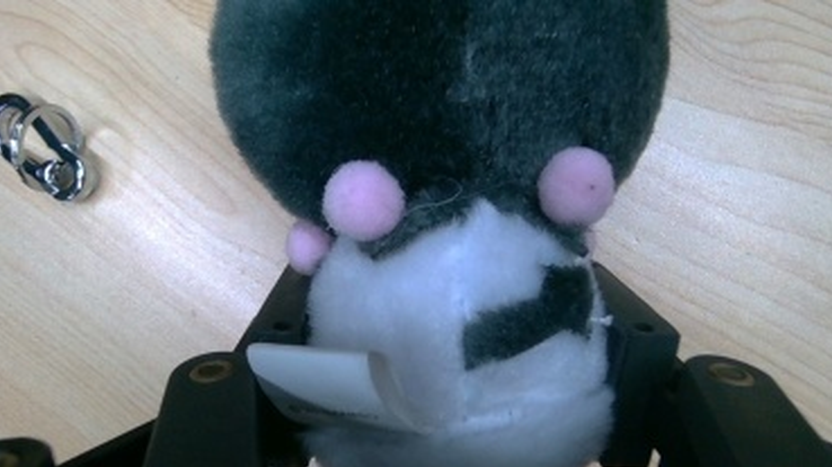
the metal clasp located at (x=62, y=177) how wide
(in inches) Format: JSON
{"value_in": 1.1}

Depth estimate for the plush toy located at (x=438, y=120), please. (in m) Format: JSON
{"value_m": 0.068}

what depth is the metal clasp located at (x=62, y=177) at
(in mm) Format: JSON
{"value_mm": 173}

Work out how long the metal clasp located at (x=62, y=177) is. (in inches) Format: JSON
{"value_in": 1.9}

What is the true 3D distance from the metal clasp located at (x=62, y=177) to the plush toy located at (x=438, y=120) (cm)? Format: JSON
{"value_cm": 16.5}

